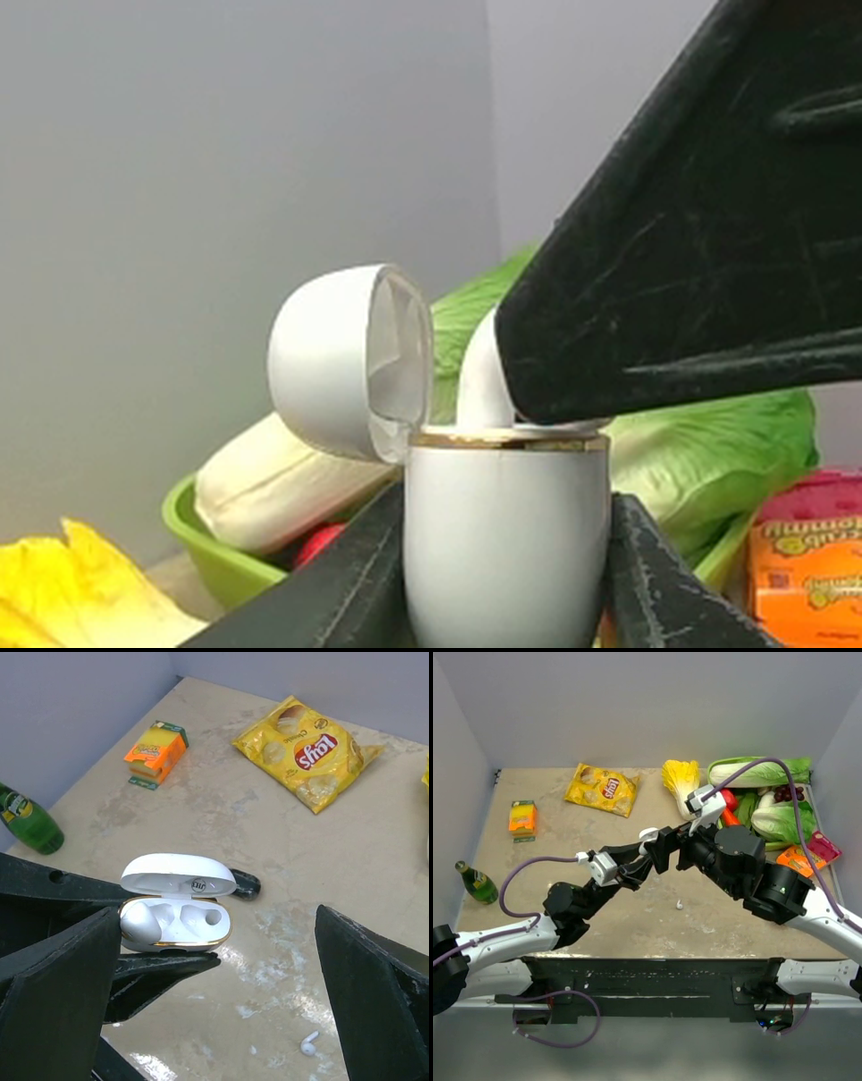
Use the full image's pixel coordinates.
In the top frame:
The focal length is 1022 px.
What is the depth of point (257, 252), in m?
0.76
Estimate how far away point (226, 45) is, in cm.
70.4
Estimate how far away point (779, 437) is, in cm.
59.5
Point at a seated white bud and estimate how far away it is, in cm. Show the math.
Location: (484, 388)
Edges: (486, 314), (486, 429)
Apparent size = 429 − 314 = 115 px
Actual size ≈ 1.3 cm
Distance from the camera = focal length × actual size / apparent size = 1022 × 1.3 / 115 = 11.6 cm
